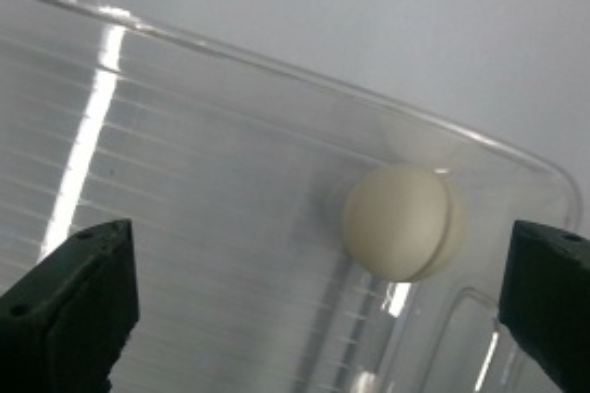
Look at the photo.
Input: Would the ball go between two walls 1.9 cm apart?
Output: No
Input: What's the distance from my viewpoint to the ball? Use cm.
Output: 14.4 cm
